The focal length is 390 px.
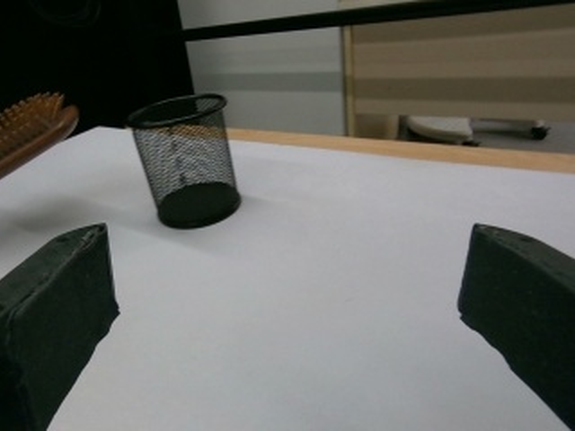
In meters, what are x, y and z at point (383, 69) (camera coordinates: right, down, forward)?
(0.337, -0.519, 1.416)

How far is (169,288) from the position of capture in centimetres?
27.2

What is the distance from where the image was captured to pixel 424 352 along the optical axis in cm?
20.6

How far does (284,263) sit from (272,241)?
3.2 centimetres

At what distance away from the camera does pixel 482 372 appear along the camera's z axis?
0.634 feet

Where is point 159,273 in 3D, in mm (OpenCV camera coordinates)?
(-97, 44, 287)

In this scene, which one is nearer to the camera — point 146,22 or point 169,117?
point 169,117

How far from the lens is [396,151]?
1.609ft

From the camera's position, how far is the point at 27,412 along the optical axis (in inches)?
2.30

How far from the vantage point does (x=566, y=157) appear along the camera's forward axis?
16.78 inches

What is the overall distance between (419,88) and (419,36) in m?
0.171

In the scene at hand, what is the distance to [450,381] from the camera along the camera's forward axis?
0.626ft

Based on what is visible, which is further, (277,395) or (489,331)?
(277,395)

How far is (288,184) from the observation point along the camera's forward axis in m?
0.397

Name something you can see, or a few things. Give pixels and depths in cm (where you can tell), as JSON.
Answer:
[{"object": "hairbrush", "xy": [6, 139], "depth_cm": 33.0}, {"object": "mesh cup", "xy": [185, 160]}]

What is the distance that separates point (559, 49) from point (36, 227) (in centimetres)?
136.2

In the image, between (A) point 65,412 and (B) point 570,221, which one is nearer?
(A) point 65,412

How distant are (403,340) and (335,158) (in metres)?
0.261
